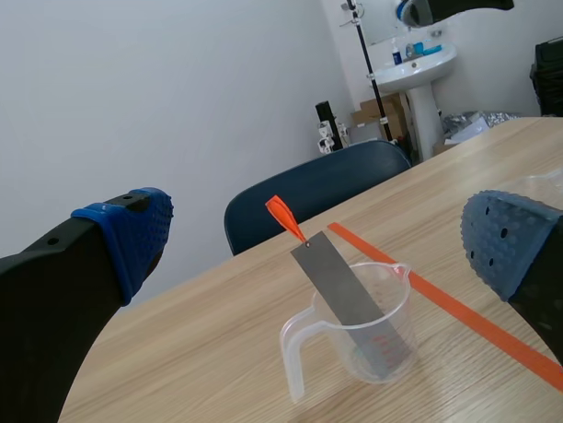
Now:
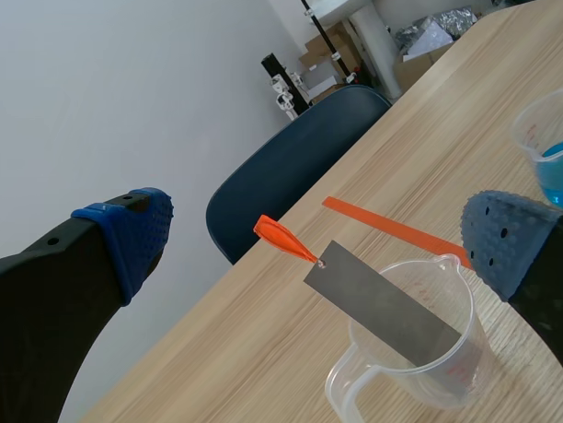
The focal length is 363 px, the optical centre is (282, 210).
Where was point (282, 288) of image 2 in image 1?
[271, 280]
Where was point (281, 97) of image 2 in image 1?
[323, 141]
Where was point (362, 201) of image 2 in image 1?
[360, 231]
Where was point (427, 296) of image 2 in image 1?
[381, 298]
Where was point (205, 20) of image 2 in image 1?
[278, 56]
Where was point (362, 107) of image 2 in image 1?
[387, 161]
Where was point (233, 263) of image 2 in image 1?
[235, 256]
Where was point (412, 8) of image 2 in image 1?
[466, 100]
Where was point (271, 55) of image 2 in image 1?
[326, 103]
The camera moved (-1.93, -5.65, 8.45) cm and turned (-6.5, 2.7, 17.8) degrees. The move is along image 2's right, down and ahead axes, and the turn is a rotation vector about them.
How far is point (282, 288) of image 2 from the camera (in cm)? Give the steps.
In image 1: (271, 280)
Lens distortion: small
Corrected for the turn = (271, 280) rotated by (6.5, -2.7, -17.8) degrees = (270, 241)
Disparity in y = 241 - 288 = -47 px
Pixels from centre = 241 - 210 = 31 px
Depth = (focal length * move down - pixels from centre * move ahead) / disparity = (363 * (-5.65) - 31 * 8.45) / (-47) = (-2050.95 - 261.95) / (-47) = -2312.9 / (-47) = 49.2 cm
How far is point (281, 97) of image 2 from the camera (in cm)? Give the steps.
In image 1: (323, 141)
Lens distortion: small
Corrected for the turn = (323, 141) rotated by (6.5, -2.7, -17.8) degrees = (277, 91)
Disparity in y = 91 - 97 = -6 px, too small to triangulate
Depth: about 183.3 cm
